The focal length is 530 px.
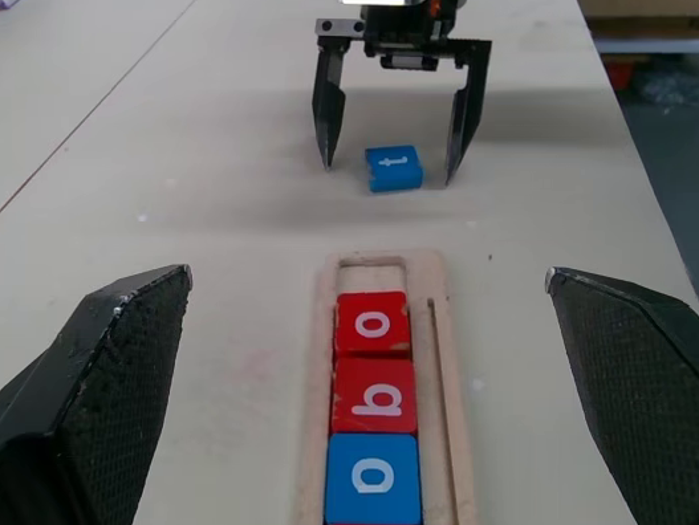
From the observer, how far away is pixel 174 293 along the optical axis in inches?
3.61

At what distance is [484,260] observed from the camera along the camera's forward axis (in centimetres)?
25.4

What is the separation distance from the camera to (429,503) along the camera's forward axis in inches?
6.94

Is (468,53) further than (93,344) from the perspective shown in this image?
Yes

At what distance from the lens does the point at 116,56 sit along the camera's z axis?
440mm

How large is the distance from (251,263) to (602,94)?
0.263 metres

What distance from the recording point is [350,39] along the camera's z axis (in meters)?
0.283

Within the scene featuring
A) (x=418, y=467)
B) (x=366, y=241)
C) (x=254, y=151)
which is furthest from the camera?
(x=254, y=151)

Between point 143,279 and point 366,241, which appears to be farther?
point 366,241

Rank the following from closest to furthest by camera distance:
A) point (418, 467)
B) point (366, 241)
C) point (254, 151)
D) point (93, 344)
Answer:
point (93, 344)
point (418, 467)
point (366, 241)
point (254, 151)

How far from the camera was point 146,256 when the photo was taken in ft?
0.859

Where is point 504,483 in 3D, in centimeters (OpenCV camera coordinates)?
(5.3, 7.6, 18.3)

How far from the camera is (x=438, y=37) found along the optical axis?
0.272 metres

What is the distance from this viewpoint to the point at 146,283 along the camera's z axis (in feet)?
0.266

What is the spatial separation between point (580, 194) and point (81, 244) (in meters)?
0.269

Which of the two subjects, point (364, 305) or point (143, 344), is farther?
point (364, 305)

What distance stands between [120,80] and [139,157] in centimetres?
12.6

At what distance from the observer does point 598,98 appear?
0.349 meters

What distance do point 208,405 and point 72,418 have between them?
0.158 metres

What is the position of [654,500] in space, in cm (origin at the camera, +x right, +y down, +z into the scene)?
(4.1, 3.2, 7.3)

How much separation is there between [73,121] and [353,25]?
220 mm

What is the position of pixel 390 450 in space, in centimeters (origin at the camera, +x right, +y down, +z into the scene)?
(1.4, 6.7, 18.7)
